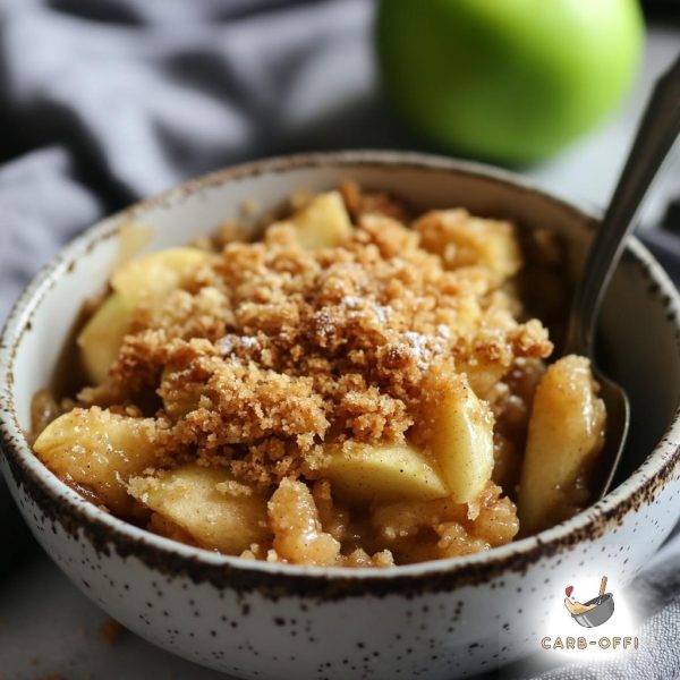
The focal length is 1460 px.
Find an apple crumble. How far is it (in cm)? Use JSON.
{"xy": [328, 391], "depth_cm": 31.9}
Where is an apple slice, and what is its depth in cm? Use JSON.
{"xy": [561, 445], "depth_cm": 32.5}
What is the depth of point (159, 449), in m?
0.318
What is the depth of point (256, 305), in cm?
34.1
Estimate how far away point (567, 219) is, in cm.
38.1
